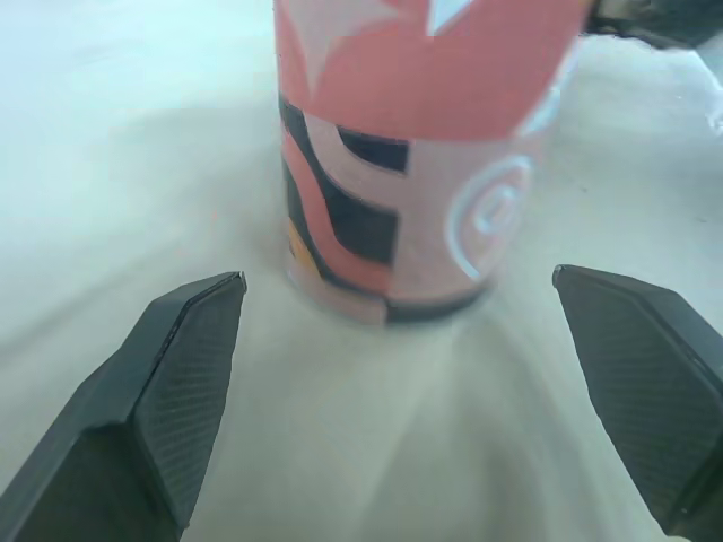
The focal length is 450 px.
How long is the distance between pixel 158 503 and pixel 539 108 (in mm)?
95

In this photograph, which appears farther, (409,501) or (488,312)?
(488,312)

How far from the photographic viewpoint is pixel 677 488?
0.205 feet

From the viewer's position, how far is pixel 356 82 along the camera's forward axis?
0.080 metres

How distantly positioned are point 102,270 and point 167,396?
0.085 m

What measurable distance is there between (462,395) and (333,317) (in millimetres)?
39

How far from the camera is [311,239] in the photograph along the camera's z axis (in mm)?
112

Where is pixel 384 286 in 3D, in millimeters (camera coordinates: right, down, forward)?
(6, 4, 111)

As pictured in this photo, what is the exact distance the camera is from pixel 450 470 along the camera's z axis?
0.093 m

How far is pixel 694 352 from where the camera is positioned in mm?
61

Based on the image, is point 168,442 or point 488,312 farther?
point 488,312

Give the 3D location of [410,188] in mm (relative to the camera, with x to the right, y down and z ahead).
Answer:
(10, -17, 92)

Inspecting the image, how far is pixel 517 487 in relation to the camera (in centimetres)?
9.0

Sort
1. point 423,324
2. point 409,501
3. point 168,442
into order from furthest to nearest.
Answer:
1. point 423,324
2. point 409,501
3. point 168,442

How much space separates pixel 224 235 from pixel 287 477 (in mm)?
84

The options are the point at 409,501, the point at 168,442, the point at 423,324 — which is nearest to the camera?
the point at 168,442

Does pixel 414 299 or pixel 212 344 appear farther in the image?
pixel 414 299

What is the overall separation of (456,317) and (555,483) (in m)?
0.046

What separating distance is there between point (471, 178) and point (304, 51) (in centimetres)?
4.2

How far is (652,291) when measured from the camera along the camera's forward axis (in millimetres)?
73

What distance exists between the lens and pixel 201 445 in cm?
7.2

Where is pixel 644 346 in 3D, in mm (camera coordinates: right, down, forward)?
(44, 12, 69)

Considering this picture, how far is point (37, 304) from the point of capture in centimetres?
11.8
